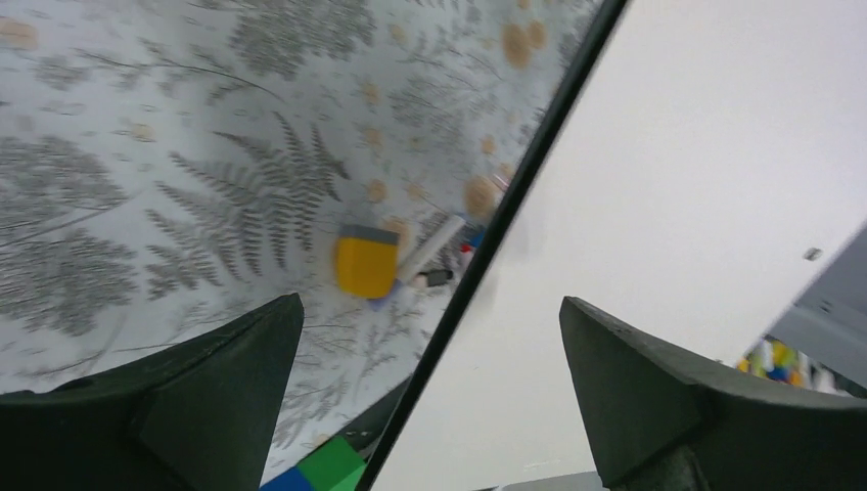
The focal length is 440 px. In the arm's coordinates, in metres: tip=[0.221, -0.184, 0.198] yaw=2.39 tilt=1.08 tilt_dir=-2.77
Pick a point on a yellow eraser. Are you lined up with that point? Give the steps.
Yellow eraser: at (365, 263)
Going straight down, the gripper lands at: (254, 286)
Gap right in the picture ≈ 0.073 m
Gap up in the picture ≈ 0.016 m
Picture right, in the arm's axes = (cos(yaw), sin(yaw)) = (cos(2.39), sin(2.39)) = (-0.731, 0.683)
Picture up, in the arm's axes = (-sin(yaw), cos(yaw)) = (-0.683, -0.731)
Move = gap right × picture right + gap up × picture up = 0.073 × (-0.731, 0.683) + 0.016 × (-0.683, -0.731) = (-0.064, 0.038) m
New position = tip + move = (0.221, -0.184) + (-0.064, 0.038) = (0.157, -0.146) m
Length of the move = √((-0.064)² + 0.038²) = 0.074 m
Lined up (within 0.02 m)? 0.074 ≥ 0.02, so no
